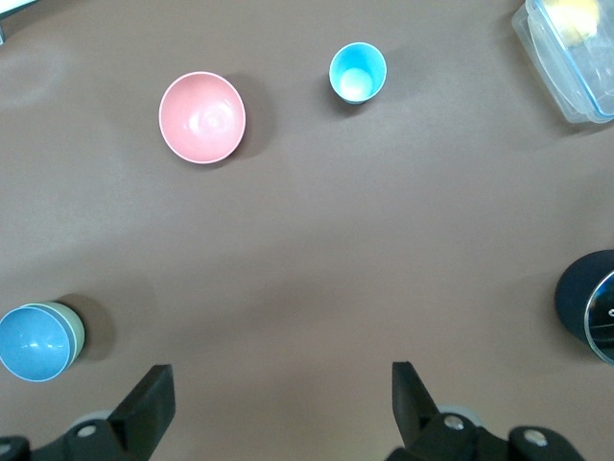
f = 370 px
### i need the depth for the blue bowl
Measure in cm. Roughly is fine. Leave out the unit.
66

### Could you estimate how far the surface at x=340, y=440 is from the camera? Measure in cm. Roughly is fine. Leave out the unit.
68

